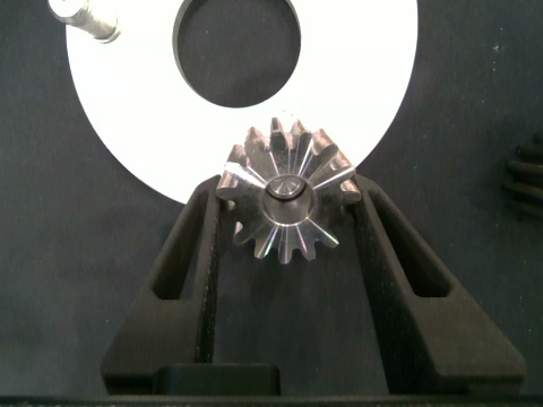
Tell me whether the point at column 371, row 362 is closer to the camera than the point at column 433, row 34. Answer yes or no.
no
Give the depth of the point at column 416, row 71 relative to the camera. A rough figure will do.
The depth is 15cm.
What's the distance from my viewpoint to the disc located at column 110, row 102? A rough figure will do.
Depth: 15cm.
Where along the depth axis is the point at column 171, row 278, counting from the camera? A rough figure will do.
Depth: 8cm.
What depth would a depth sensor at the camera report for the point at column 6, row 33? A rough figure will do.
Its depth is about 15cm.
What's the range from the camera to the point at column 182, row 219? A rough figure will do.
10cm from the camera.
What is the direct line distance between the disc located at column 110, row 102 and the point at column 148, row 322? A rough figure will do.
The distance is about 11cm.
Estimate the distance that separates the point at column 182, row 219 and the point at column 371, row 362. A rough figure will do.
About 13cm apart.
